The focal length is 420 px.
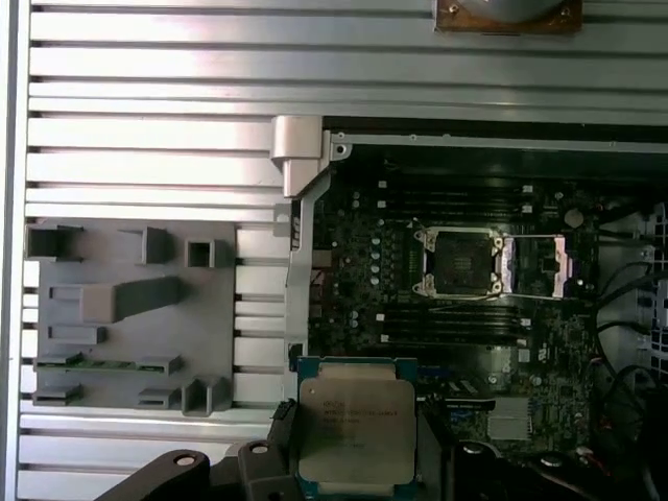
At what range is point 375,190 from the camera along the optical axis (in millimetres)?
432

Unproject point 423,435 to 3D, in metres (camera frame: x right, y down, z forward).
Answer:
(0.031, 0.061, 0.141)

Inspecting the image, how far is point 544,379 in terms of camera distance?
43.2cm

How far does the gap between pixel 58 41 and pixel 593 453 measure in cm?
74.1

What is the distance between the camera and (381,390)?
15.2 cm

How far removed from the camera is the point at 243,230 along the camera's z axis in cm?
45.8

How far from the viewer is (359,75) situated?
0.457 metres

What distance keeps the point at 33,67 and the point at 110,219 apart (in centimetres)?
19.8

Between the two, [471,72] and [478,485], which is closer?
[478,485]

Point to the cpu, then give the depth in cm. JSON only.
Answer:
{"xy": [355, 428], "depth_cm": 15.2}

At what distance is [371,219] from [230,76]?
0.225 meters

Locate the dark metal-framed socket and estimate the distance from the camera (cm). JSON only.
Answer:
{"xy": [459, 262], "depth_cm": 43.2}

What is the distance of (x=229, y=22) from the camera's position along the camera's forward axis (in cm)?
45.9

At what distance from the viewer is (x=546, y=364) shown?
0.432 metres

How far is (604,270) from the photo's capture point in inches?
17.42

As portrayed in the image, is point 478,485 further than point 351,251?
No

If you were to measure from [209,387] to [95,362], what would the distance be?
13.6 centimetres

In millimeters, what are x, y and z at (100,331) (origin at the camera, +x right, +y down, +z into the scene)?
(-253, 82, 448)

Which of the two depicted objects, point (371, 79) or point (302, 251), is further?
point (371, 79)
